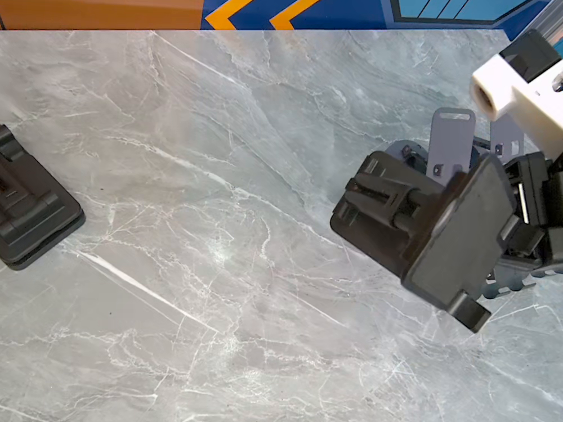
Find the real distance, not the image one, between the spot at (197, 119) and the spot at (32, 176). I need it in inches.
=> 6.4 inches
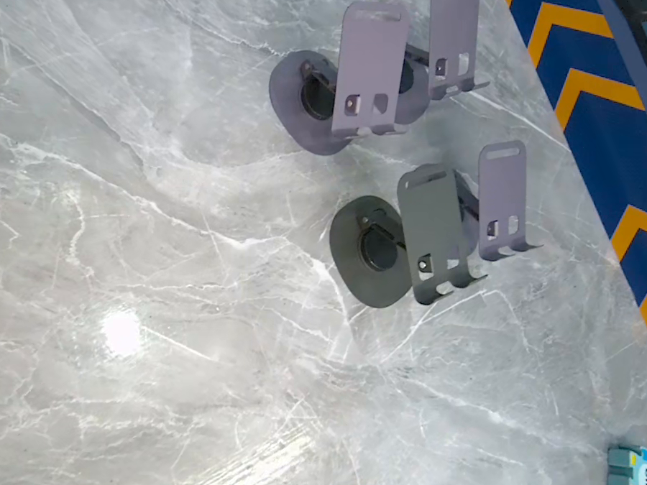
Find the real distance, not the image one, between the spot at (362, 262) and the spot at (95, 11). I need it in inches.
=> 10.1 inches
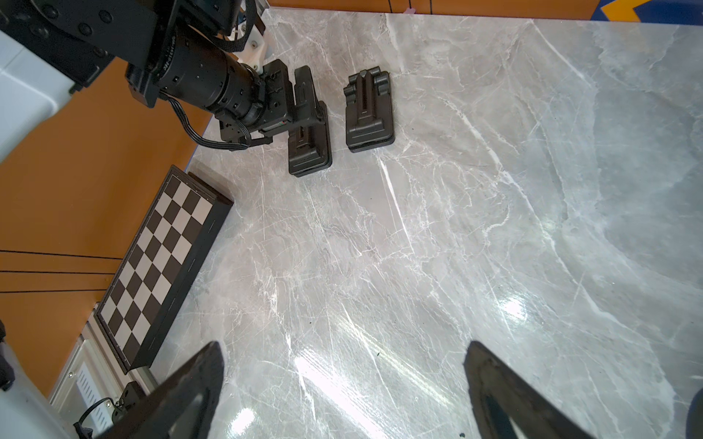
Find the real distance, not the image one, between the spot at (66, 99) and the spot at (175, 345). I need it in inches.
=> 16.2 inches
